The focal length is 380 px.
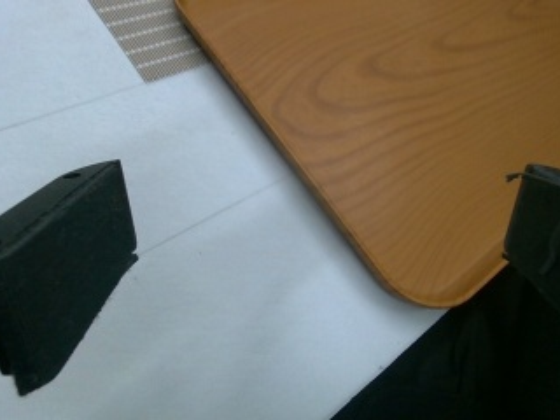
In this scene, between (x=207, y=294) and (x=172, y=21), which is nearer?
(x=207, y=294)

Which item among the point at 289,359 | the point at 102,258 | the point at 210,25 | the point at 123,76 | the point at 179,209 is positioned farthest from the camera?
the point at 210,25

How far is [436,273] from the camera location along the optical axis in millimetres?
195

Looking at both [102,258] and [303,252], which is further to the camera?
[303,252]

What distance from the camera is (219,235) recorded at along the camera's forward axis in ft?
0.612

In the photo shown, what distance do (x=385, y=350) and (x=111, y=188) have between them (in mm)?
147

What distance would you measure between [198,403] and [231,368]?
1.8cm

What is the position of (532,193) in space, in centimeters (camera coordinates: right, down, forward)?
(5.5, -0.4, 8.1)

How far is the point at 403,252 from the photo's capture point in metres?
0.197

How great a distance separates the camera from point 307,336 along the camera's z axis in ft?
0.565

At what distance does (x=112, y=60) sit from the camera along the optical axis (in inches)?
8.76

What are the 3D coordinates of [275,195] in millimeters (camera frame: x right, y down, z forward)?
(-2, -8, 204)

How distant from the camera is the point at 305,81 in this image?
23.8 centimetres

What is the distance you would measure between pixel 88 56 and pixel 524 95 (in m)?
0.297

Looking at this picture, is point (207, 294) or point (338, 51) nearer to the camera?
point (207, 294)

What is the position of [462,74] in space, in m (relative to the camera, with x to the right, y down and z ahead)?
(0.134, -0.099, 0.271)

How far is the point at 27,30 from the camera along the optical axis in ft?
0.720

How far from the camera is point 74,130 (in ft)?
0.645

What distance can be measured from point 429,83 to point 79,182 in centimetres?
24.9

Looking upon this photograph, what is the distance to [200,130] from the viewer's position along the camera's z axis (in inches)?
8.39

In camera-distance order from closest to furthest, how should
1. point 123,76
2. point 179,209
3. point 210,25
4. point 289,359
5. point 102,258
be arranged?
point 102,258 → point 289,359 → point 179,209 → point 123,76 → point 210,25

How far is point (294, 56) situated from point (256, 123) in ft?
0.192

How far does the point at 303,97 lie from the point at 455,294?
141mm
